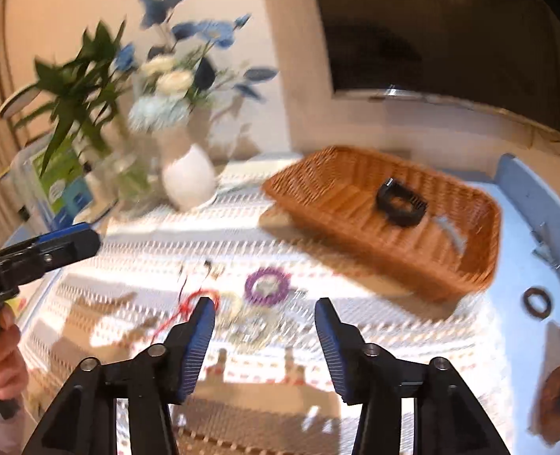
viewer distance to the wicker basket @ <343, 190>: 370 mm
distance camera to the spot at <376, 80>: 269 mm
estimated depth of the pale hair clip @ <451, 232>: 247 mm
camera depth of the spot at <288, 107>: 417 mm
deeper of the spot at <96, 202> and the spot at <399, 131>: the spot at <96, 202>
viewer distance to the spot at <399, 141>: 414 mm
